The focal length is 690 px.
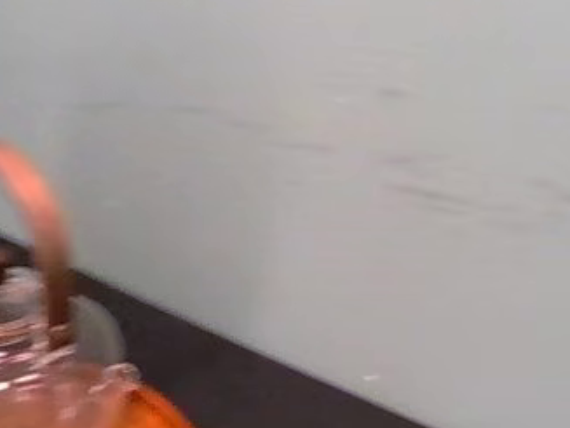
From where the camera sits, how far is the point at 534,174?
406 mm

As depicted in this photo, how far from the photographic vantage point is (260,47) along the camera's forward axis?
516 millimetres

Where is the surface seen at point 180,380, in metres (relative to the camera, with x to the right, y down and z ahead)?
(-0.079, 0.127, 0.514)

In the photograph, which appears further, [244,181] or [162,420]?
[244,181]

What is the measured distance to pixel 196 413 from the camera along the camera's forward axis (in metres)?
0.474

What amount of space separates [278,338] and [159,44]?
256mm

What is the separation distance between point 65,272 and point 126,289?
31.2 cm

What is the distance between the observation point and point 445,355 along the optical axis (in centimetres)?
46.3

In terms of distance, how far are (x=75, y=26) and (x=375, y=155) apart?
320 millimetres

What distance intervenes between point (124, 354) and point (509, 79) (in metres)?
0.352

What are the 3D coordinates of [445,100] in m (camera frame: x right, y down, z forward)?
(0.100, -0.070, 0.434)

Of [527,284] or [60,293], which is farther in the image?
[527,284]

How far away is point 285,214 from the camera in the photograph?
0.528 meters

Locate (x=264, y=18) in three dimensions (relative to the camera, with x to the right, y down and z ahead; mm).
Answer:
(-14, -137, 510)

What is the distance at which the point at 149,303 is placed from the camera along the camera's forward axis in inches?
25.24

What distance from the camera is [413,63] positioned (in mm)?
443

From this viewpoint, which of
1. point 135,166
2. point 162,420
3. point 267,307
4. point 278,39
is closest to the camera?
point 162,420

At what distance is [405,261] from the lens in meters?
0.470

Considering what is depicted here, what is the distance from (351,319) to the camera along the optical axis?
50.6cm

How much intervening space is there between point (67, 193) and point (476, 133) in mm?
425

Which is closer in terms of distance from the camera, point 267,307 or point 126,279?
point 267,307

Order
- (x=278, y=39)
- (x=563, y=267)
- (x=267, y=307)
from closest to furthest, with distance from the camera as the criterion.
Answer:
(x=563, y=267), (x=278, y=39), (x=267, y=307)

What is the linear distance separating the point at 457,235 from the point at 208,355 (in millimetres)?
230
